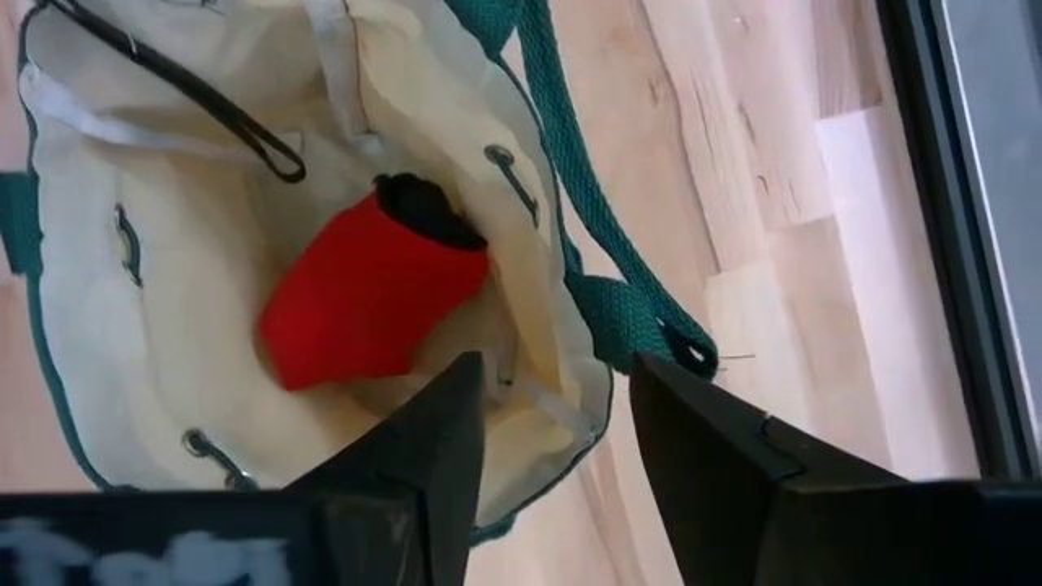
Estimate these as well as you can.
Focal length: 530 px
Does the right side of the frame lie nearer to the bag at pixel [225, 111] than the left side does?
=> no
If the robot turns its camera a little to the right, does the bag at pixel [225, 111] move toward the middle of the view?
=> no
